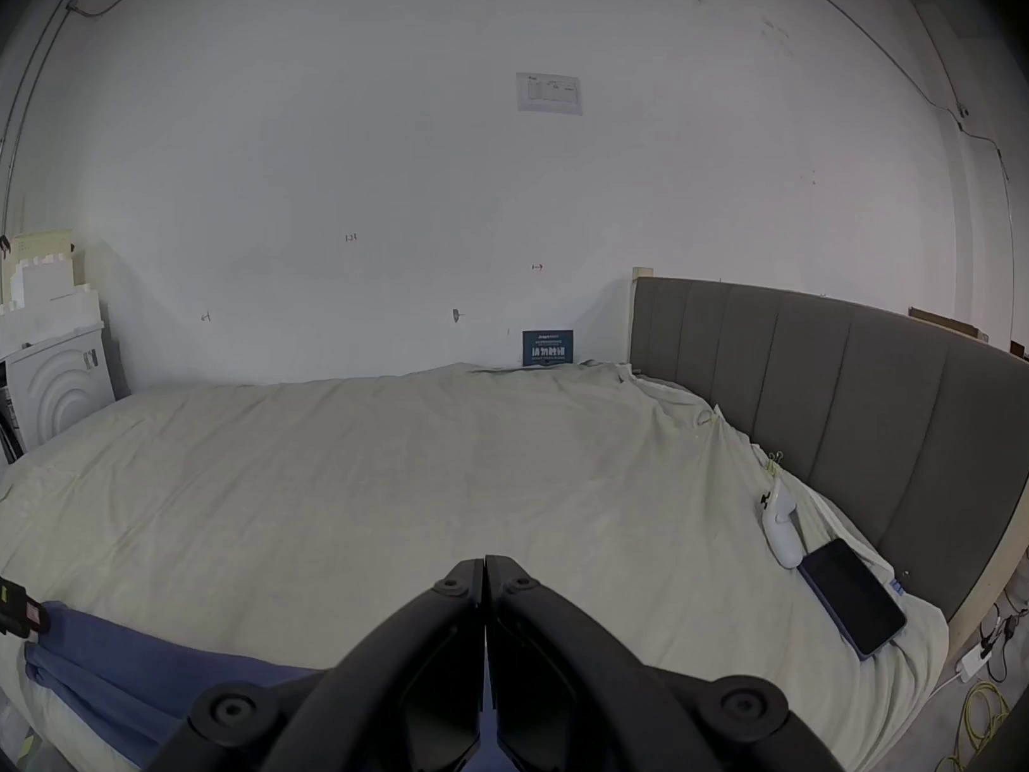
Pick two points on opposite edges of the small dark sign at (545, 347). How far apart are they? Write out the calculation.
Real span ≈ 17.4 cm
Endpoints: (523, 348), (572, 347)
Span in the image = √((572 − 523)² + (348 − 347)²) = 49 px
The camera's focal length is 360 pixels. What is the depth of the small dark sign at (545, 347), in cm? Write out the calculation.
Distance from the camera = focal length × real span / span in the image = 360 × 17.4 / 49 = 127.8 cm
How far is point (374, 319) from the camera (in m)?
1.136
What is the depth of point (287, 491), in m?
0.495
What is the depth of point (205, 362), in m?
1.120
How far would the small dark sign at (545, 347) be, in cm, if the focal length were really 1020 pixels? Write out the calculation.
Distance from the camera = focal length × real span / span in the image = 1020 × 17.4 / 49 = 362.2 cm
